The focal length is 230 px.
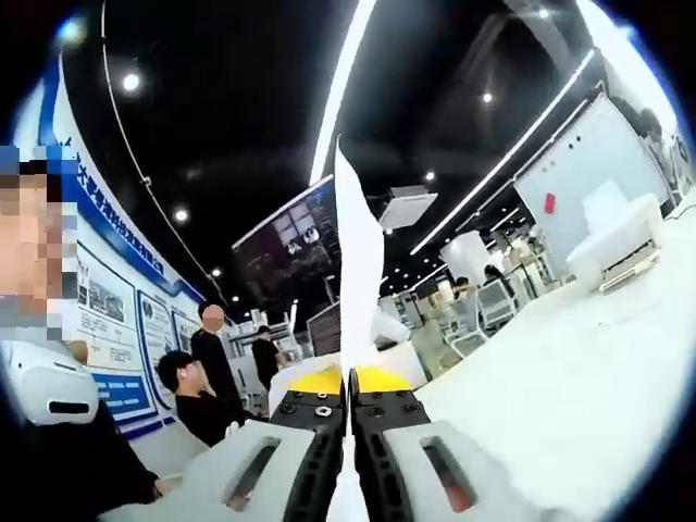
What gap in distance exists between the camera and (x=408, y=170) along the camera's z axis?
10.250ft

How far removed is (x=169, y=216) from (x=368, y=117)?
2.64 metres

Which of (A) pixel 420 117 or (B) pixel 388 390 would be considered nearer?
(B) pixel 388 390

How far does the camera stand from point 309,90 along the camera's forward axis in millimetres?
1644

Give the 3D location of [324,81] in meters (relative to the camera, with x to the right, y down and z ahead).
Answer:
(-0.218, -1.670, 1.585)

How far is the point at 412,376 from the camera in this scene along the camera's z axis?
1.96 m

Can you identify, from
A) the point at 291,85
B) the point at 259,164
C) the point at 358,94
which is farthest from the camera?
the point at 259,164

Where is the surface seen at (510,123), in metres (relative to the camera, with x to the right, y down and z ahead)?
(2.595, -2.255, 2.444)

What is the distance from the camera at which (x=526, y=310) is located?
0.79 m

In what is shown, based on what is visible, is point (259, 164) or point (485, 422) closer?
point (485, 422)

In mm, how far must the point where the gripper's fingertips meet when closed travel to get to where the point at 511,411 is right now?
334

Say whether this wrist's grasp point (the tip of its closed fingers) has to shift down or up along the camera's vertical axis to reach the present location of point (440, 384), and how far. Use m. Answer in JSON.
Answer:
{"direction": "down", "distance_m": 0.295}

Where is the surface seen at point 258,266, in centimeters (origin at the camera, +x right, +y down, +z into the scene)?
(-40.2, 1.3, 96.7)

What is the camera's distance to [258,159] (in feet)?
7.10

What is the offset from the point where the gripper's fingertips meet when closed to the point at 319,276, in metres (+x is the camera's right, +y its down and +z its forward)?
(-0.127, -0.006, 0.767)

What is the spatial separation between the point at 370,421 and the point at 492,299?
119.09 inches

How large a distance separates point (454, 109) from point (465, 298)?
2670 millimetres

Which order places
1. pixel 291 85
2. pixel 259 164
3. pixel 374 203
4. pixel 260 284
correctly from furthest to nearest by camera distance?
pixel 374 203
pixel 259 164
pixel 291 85
pixel 260 284

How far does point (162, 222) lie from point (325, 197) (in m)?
2.57

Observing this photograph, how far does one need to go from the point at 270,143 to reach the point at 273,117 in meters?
0.31

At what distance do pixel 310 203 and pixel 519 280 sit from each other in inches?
139.05

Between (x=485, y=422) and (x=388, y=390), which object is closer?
(x=388, y=390)

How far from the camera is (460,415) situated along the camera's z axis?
1.076 ft

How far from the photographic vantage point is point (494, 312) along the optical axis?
8.021 feet

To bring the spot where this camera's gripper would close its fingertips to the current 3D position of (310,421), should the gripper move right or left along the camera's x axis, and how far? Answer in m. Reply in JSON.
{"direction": "left", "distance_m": 0.024}

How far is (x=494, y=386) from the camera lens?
14.39 inches

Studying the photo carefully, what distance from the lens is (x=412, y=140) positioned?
8.556ft
